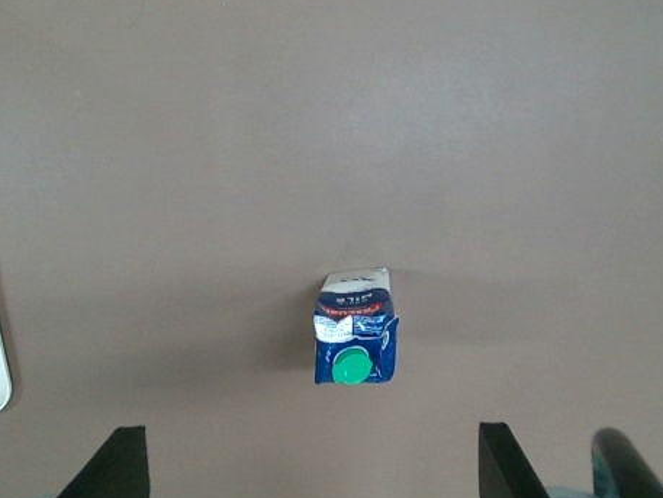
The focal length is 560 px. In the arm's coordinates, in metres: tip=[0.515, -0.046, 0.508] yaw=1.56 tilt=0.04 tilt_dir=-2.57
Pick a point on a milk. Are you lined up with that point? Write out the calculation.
Milk: at (354, 347)
Where the gripper would land: (347, 245)
Gap right in the picture ≈ 0.009 m
Gap up in the picture ≈ -0.073 m
Picture right, in the arm's axes = (cos(yaw), sin(yaw)) = (cos(1.56), sin(1.56)) = (0.011, 1.000)
Picture up, in the arm's axes = (-sin(yaw), cos(yaw)) = (-1.000, 0.011)
Move = gap right × picture right + gap up × picture up = 0.009 × (0.011, 1.000) + (-0.073) × (-1.000, 0.011) = (0.073, 0.008) m
Goal = tip + move = (0.515, -0.046) + (0.073, 0.008) = (0.588, -0.038) m
Length of the move = √(0.073² + 0.008²) = 0.073 m
Lined up (within 0.02 m)? 0.073 ≥ 0.02, so no
